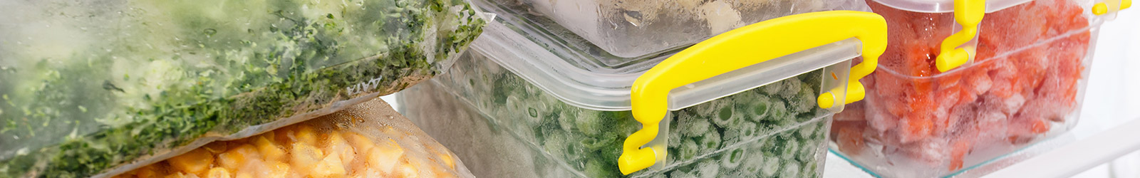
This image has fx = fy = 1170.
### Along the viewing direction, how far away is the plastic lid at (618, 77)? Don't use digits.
forty-four centimetres

